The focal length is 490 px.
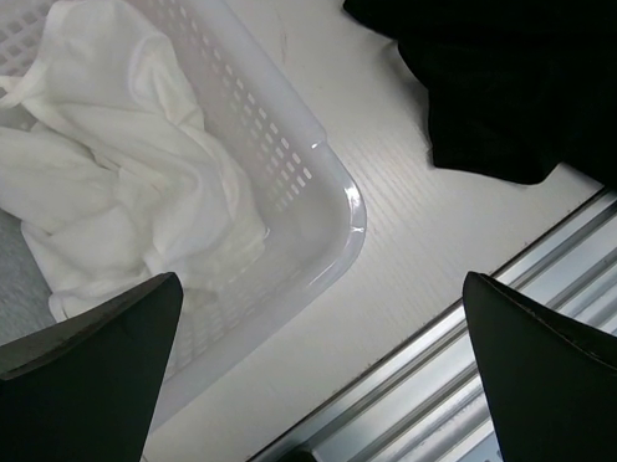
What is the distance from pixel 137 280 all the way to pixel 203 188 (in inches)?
2.49

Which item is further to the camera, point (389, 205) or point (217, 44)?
point (389, 205)

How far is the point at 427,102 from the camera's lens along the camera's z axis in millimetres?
374

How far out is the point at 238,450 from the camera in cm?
34.3

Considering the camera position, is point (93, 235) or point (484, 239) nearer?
point (93, 235)

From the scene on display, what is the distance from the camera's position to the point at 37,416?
0.261ft

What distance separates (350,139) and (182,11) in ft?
0.49

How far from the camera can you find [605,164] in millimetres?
359

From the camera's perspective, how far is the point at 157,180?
0.30m

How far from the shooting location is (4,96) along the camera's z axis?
1.082ft

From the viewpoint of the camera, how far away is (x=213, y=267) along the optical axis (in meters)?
0.32

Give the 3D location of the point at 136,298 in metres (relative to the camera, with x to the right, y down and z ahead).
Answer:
(-0.042, 0.016, 0.120)

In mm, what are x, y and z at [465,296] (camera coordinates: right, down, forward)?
(48, 20, 148)

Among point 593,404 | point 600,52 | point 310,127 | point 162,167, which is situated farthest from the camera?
point 600,52

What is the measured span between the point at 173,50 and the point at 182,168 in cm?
7.9

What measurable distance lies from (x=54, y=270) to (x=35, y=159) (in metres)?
0.07

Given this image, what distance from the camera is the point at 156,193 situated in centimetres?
29.9

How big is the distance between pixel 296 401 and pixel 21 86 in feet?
0.93

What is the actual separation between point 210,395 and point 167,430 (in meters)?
0.04

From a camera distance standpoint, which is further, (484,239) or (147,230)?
(484,239)

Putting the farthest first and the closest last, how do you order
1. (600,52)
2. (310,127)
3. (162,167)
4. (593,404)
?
(600,52) > (162,167) > (310,127) > (593,404)

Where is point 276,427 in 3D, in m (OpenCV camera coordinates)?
(-0.022, 0.139, 0.346)

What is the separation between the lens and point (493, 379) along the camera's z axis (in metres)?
0.12
